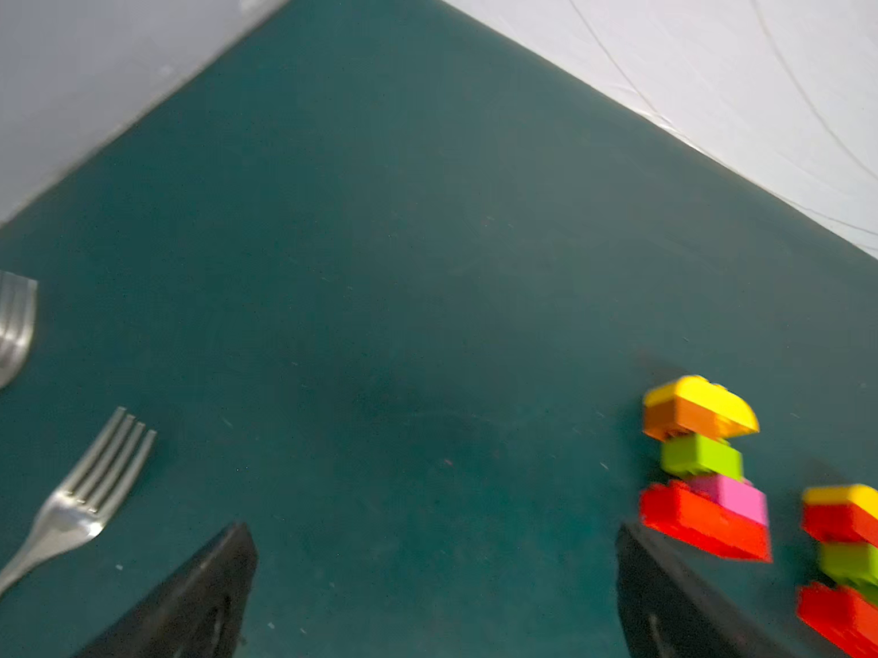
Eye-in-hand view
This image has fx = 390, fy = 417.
<question>Side offset from my fingertips to the pink square at <732, 493>, in meters? No need to be exact. Format: JSON Use signs: + is right.</question>
<answer>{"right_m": 0.17}</answer>
<question>How far in front of the end effector tip, along its axis, is the pink square at <732, 493>, in meters? No need to be exact. Format: JSON</question>
<answer>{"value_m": 0.10}</answer>
